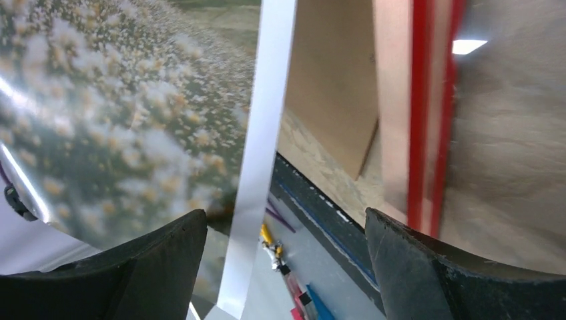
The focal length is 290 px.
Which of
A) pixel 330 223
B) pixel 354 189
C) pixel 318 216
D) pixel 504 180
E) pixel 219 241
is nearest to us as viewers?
pixel 504 180

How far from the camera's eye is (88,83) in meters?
0.155

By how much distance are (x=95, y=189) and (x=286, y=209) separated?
355mm

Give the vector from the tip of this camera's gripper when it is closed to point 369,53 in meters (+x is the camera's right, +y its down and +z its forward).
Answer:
(0.044, -0.083, 0.001)

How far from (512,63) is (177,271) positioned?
0.446 feet

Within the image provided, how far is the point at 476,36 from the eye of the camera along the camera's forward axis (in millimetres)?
100

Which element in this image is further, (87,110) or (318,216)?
(318,216)

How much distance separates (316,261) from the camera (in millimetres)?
486

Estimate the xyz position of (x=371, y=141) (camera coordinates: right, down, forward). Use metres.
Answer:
(0.054, -0.014, 0.187)

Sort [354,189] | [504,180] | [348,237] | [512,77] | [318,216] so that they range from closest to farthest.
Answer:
[512,77] < [504,180] < [354,189] < [348,237] < [318,216]

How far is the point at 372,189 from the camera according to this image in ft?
0.702

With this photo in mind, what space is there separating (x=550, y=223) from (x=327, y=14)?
0.144 m

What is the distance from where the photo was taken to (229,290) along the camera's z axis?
0.150 meters

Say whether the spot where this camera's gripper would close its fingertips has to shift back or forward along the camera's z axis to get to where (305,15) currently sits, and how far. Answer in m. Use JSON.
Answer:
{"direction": "forward", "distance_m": 0.035}

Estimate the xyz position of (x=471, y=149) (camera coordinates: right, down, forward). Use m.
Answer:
(0.079, -0.007, 0.124)

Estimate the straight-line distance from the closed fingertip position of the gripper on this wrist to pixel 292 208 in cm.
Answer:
30.4

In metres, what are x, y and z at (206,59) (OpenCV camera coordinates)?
(-0.037, -0.048, 0.131)

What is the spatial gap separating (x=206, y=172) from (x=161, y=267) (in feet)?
0.193

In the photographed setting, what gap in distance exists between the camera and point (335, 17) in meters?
0.159

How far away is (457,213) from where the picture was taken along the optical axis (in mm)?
150

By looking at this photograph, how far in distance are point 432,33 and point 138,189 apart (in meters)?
0.158

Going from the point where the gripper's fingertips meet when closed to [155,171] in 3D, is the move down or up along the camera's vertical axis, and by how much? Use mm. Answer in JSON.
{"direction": "up", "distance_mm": 22}

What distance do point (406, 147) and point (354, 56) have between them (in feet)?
0.214

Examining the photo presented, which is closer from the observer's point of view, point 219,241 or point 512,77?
point 512,77

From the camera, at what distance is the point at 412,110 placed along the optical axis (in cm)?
11.7

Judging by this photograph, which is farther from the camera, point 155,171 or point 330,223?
point 330,223

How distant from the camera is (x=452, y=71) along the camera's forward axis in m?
0.114
